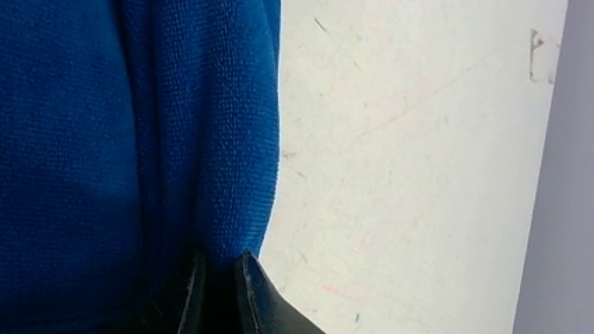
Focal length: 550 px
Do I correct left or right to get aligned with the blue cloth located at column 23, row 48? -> left
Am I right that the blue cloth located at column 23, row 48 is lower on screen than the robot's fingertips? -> no
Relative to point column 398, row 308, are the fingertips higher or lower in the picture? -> higher
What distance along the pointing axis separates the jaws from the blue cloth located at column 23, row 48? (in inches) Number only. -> 0.9
